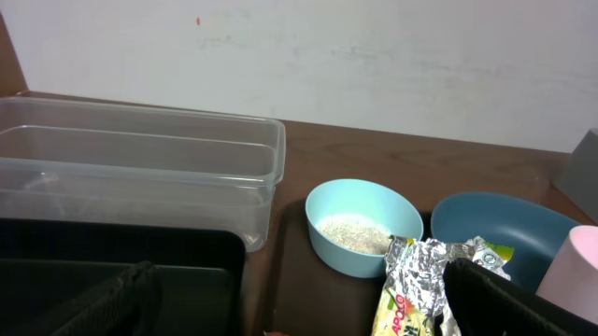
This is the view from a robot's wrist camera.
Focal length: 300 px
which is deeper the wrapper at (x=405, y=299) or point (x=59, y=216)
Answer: Point (x=59, y=216)
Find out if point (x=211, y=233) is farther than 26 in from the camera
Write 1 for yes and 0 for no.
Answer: 0
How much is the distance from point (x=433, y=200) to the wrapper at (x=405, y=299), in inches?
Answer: 8.8 in
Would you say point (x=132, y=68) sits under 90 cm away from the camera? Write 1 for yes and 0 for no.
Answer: 1
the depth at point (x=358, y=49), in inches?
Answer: 21.1 in
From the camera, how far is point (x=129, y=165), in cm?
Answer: 37.5 cm
